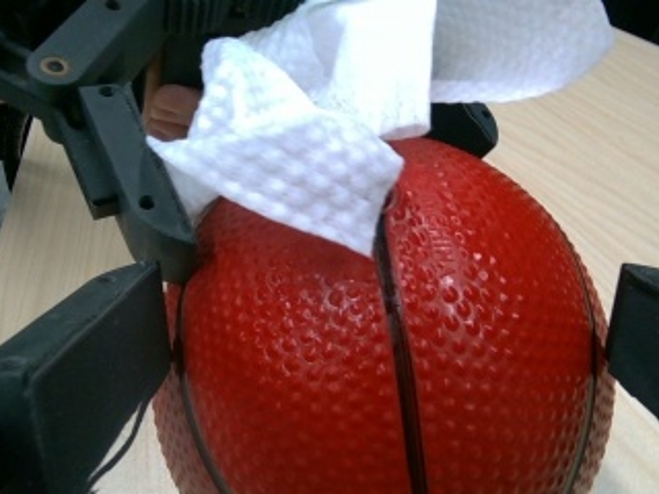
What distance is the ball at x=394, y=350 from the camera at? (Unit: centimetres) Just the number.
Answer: 7.1
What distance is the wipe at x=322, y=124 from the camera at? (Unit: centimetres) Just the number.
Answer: 8.1
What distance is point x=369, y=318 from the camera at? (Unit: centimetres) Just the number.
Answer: 7.3
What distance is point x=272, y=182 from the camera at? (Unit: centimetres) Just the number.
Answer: 8.4
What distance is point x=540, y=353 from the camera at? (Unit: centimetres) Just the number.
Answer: 7.6
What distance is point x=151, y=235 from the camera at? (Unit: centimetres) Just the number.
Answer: 8.9
